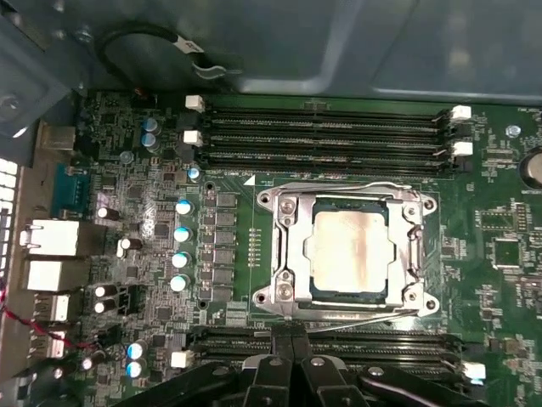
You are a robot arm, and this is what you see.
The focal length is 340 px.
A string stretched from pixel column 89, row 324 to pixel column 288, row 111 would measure sixteen centimetres.
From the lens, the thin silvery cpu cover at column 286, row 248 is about eighteen centimetres away.
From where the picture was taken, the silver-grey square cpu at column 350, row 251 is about eighteen centimetres away.
